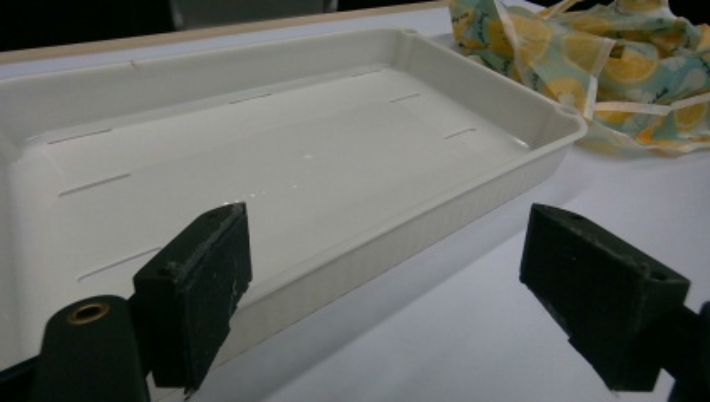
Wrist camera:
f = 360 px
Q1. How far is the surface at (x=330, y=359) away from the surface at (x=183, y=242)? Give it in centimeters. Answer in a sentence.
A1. The real-world distance between the surface at (x=330, y=359) and the surface at (x=183, y=242) is approximately 9.6 cm.

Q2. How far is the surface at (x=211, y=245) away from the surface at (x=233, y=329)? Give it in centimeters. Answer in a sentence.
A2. The real-world distance between the surface at (x=211, y=245) and the surface at (x=233, y=329) is approximately 5.7 cm.

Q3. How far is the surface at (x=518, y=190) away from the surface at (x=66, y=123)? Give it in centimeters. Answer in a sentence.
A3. The real-world distance between the surface at (x=518, y=190) and the surface at (x=66, y=123) is approximately 29.3 cm.

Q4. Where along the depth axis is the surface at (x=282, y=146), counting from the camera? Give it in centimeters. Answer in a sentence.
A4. Looking through the camera, the surface at (x=282, y=146) is about 24.8 cm away.

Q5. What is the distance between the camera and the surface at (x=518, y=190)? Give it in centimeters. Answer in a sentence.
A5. In this image, the depth of the surface at (x=518, y=190) is roughly 22.6 cm.

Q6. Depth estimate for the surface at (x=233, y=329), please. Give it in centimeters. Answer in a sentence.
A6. The camera is separated from the surface at (x=233, y=329) by 12.0 cm.

